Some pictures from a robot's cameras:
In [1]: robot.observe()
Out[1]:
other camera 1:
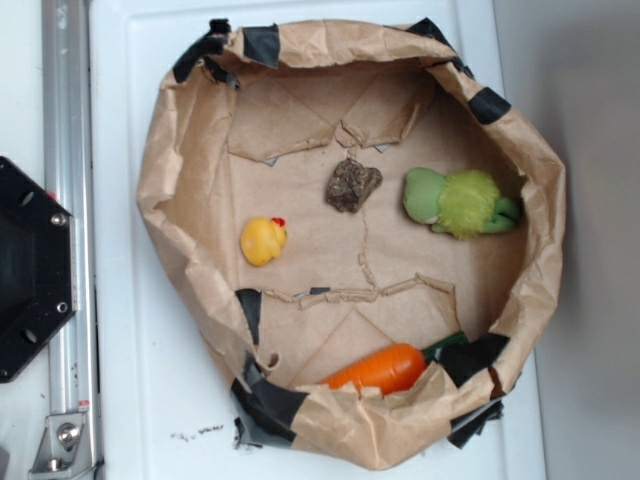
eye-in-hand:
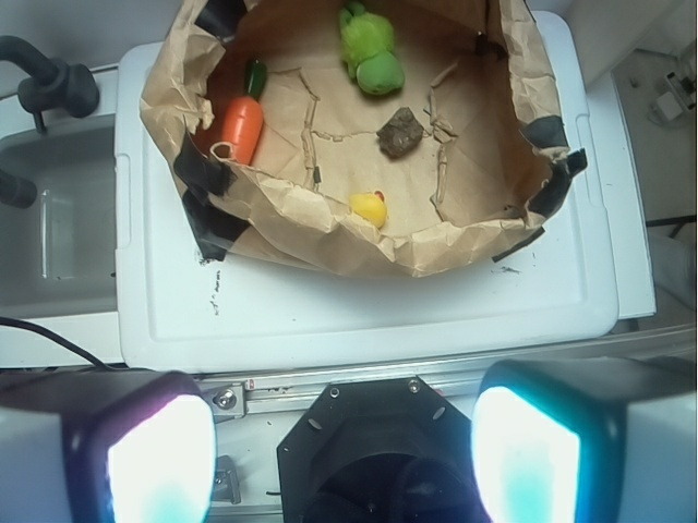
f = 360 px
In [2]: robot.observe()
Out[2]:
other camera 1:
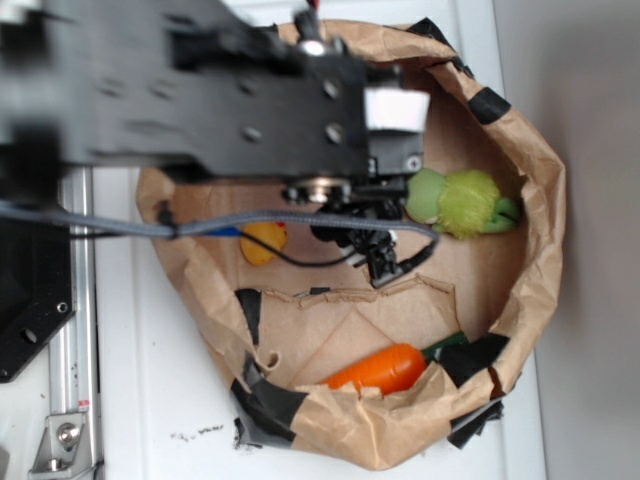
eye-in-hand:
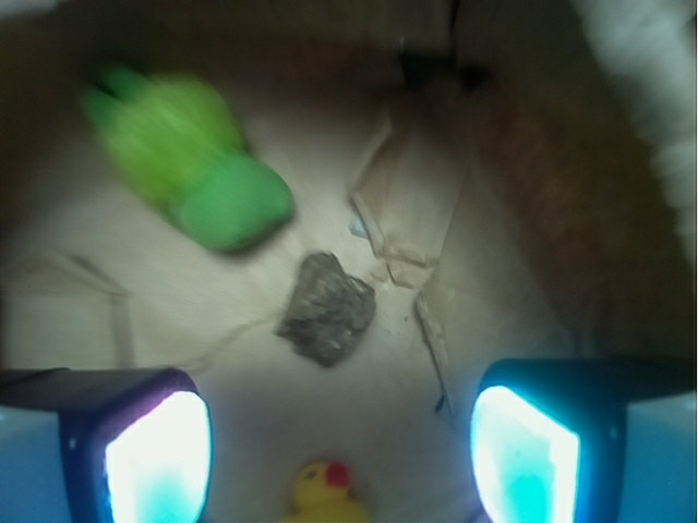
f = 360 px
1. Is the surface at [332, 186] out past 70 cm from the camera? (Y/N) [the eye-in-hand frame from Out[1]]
N
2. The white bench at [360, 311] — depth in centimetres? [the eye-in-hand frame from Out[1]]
The camera is 29.0 cm from the white bench at [360, 311].
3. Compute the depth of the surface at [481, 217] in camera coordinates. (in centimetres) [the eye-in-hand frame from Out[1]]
Somewhere near 29.1 cm.
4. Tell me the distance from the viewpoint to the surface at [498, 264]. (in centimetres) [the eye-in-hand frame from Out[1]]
It's 29.0 cm away.
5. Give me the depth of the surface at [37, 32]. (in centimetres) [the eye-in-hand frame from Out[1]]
The surface at [37, 32] sits about 28.0 cm away.
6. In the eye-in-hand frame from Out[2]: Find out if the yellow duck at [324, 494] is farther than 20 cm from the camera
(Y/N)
N
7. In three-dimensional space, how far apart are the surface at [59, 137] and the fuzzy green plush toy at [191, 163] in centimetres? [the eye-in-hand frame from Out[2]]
I'd say 5.9 cm.
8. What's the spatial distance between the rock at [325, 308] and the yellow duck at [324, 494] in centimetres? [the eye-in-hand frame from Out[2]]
approx 6.4 cm
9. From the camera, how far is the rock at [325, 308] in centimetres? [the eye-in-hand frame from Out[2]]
The rock at [325, 308] sits about 12.9 cm away.
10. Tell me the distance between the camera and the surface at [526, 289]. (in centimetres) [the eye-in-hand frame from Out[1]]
Close to 28.7 cm.
